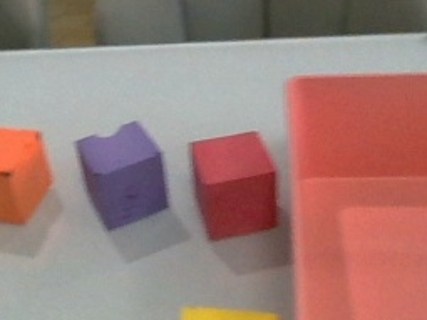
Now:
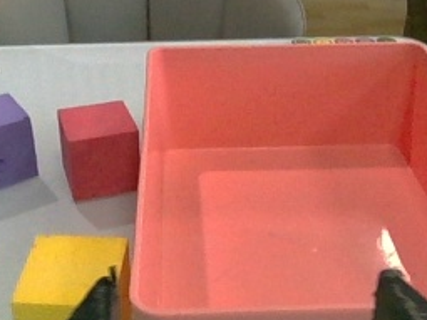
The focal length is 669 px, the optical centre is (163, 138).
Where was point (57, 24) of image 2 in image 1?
[173, 17]
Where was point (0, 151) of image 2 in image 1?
[133, 188]
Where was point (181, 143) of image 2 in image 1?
[317, 171]
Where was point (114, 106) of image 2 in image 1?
[248, 138]
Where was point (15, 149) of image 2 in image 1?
[147, 185]
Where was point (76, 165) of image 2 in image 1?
[211, 207]
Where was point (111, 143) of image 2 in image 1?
[248, 184]
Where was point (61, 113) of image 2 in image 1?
[192, 146]
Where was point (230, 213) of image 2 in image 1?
[375, 260]
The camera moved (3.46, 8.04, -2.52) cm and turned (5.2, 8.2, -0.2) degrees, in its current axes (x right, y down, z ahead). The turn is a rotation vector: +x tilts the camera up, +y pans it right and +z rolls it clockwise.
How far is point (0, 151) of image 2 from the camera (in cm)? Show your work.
Same point in image 1: (133, 188)
Lens distortion: small
Corrected for the turn = (133, 188) rotated by (-5.2, -8.2, 0.2) degrees = (35, 251)
Parallax in y = 251 − 151 = 100 px
Pixels from centre = 251 − 138 = 113 px
Depth = (focal length × move down − pixels from centre × move ahead) / parallax = (669 × 8.04 − 113 × (-2.52)) / 100 = (5378.76 − (-284.76)) / 100 = 5663.52 / 100 = 56.6 cm
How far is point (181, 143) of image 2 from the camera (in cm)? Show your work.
Same point in image 1: (317, 171)
Lens distortion: small
Corrected for the turn = (317, 171) rotated by (-5.2, -8.2, 0.2) degrees = (219, 231)
Parallax in y = 231 − 143 = 88 px
Pixels from centre = 231 − 138 = 93 px
Depth = (focal length × move down − pixels from centre × move ahead) / parallax = (669 × 8.04 − 93 × (-2.52)) / 88 = (5378.76 − (-234.36)) / 88 = 5613.12 / 88 = 63.8 cm
